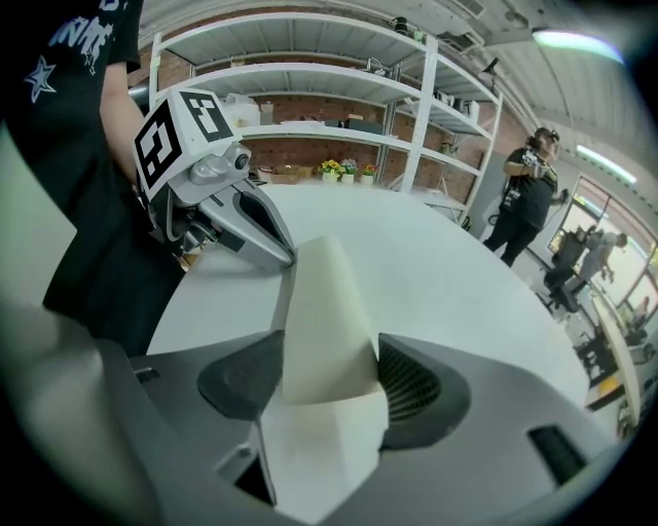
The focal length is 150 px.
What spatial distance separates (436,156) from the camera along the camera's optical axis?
103.5 cm

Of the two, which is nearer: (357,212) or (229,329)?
(229,329)

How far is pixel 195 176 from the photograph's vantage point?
3.74 inches

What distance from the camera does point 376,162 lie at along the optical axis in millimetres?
1555

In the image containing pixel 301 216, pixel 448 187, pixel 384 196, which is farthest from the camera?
pixel 448 187

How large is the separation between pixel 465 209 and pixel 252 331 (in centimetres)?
219.4

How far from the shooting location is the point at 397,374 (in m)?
0.071

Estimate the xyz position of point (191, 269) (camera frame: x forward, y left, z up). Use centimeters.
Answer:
(17.2, 19.3, -1.4)

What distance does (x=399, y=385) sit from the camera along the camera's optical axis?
0.068 m

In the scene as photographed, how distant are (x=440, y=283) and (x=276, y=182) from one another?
1.337 metres

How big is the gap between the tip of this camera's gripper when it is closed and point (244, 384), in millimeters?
61

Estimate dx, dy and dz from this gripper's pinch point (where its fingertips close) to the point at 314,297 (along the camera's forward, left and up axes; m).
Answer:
(0.029, 0.008, 0.019)

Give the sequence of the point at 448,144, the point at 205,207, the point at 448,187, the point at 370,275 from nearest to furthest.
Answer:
the point at 205,207 < the point at 370,275 < the point at 448,144 < the point at 448,187

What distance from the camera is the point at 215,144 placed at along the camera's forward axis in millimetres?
95

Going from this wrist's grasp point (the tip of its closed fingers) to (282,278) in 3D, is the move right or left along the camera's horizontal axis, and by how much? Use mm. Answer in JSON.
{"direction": "left", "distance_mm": 51}

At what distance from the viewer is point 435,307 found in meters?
0.162

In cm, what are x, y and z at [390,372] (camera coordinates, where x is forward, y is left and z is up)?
(7.8, -3.5, -6.8)

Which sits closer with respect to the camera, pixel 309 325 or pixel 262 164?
pixel 309 325

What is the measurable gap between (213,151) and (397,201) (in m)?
0.511

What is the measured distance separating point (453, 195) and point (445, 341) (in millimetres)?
2927

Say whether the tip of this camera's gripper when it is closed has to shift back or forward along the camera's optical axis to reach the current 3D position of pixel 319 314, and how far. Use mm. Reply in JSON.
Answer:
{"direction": "forward", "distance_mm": 24}

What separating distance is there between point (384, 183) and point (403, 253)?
1.658m

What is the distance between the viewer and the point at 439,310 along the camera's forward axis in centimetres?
15.9

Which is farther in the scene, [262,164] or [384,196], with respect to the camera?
[262,164]

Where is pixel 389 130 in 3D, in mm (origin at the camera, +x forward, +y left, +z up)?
(1327, -626, 1388)

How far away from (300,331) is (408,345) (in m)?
0.070

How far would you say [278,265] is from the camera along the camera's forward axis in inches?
6.31
